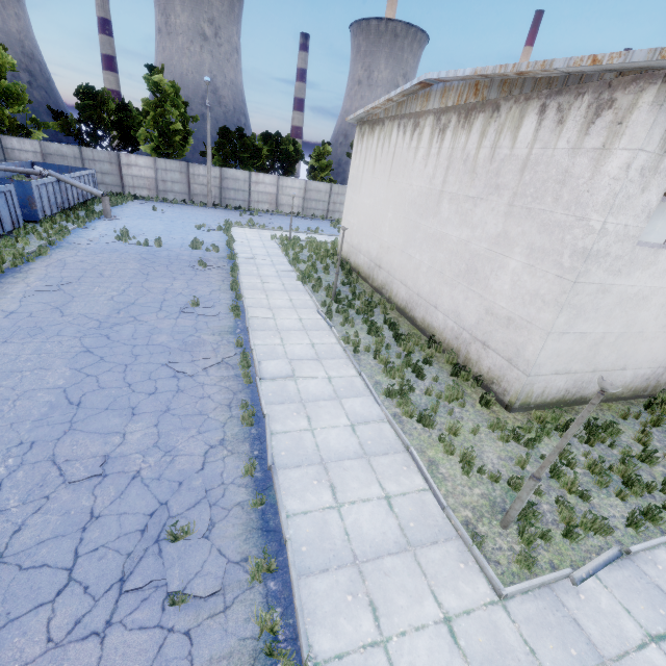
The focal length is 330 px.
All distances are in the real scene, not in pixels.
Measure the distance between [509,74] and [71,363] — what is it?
13923mm

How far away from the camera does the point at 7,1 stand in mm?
74938

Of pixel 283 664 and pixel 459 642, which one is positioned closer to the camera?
pixel 283 664

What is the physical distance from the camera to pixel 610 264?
787 cm

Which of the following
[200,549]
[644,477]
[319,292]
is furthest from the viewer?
[319,292]

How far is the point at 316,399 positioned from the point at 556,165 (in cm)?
833

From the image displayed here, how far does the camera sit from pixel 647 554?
620cm

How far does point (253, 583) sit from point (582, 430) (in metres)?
8.81

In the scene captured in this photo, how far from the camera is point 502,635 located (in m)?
4.72

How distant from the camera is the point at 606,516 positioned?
682cm

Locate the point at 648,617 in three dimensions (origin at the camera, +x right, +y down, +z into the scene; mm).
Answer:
(4946, 4457, 5215)

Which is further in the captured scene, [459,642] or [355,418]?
[355,418]

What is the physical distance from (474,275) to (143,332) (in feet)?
35.2

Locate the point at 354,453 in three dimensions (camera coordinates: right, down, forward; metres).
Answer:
(0.47, 2.65, 7.34)

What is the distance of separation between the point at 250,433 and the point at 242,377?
7.06 ft

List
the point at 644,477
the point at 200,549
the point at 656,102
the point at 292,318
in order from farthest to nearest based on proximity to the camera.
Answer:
the point at 292,318 > the point at 644,477 > the point at 656,102 > the point at 200,549

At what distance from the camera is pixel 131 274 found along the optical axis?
14656 mm

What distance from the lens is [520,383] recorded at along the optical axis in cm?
916

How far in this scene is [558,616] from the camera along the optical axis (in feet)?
16.5

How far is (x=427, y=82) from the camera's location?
496 inches

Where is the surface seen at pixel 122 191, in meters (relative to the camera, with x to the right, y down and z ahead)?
(-19.58, -13.10, 30.94)

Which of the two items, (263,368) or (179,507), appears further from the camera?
(263,368)

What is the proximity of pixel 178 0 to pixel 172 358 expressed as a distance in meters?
112
